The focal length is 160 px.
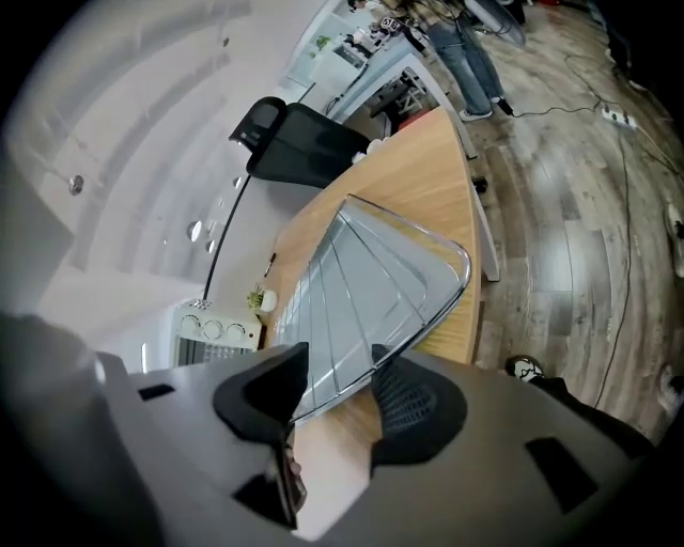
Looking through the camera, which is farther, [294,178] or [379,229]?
[294,178]

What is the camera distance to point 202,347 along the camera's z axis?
0.487 m

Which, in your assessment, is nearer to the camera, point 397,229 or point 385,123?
point 397,229

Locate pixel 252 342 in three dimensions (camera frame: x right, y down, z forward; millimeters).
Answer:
(-256, 222, 407)

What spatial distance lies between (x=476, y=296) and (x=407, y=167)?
6.26 inches

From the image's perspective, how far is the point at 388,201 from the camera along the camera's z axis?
7.08 inches

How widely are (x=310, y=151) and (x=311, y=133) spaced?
11.5 cm

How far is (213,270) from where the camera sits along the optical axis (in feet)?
1.958

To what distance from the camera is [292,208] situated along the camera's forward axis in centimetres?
81.4

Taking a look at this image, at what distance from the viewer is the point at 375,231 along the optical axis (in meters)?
0.182

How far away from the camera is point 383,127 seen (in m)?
1.374

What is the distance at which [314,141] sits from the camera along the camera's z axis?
64.2cm

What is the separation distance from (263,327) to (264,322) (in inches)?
0.73

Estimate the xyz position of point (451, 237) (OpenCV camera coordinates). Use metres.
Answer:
(0.085, -0.022, 0.109)

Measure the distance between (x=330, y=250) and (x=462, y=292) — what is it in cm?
19.1

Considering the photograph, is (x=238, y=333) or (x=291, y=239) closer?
(x=238, y=333)

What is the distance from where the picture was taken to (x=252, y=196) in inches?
27.56
